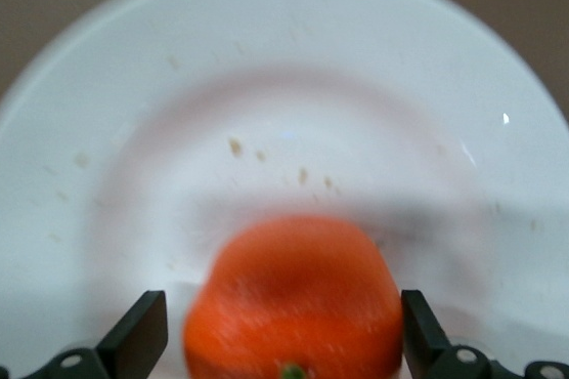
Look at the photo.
[request] What about the orange, within 11 centimeters of the jaw tips?
(1) No
(2) Yes
[reply] (2)
